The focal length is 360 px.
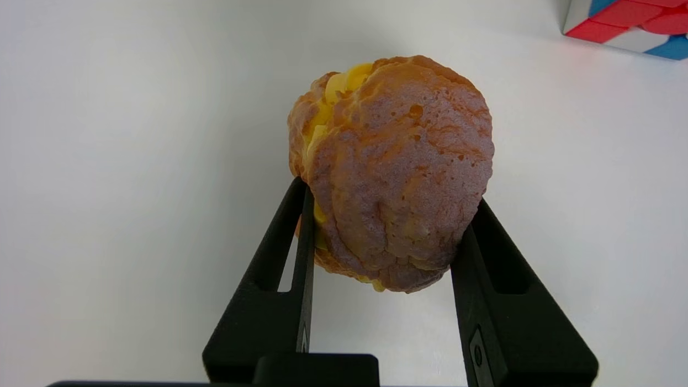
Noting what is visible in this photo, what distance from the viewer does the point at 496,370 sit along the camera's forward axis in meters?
0.07

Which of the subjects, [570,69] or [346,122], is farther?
[570,69]

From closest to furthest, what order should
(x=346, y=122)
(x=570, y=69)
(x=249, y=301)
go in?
1. (x=249, y=301)
2. (x=346, y=122)
3. (x=570, y=69)

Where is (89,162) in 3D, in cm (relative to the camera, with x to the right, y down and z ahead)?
(-13.1, -1.6, 18.5)

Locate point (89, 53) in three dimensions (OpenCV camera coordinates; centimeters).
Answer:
(-12.9, -7.1, 18.2)

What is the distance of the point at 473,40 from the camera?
0.18m

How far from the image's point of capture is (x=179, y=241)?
18.5cm

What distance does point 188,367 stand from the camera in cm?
18.9

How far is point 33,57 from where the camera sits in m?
0.18

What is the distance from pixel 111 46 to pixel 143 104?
0.03 metres

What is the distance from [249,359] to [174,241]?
135mm

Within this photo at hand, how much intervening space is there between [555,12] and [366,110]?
5.52 inches

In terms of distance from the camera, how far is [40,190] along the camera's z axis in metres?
0.18

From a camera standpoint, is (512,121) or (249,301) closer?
(249,301)

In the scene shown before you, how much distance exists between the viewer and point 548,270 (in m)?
0.18

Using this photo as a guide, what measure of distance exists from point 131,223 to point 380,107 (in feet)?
0.50

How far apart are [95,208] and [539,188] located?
0.749 feet

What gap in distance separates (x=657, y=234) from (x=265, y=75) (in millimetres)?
214

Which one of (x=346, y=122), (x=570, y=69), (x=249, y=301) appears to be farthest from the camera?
(x=570, y=69)

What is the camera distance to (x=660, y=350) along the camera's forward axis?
0.595 ft

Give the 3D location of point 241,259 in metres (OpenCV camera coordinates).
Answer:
(-0.053, 0.034, 0.185)

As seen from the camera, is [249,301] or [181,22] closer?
[249,301]

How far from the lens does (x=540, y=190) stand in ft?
0.59
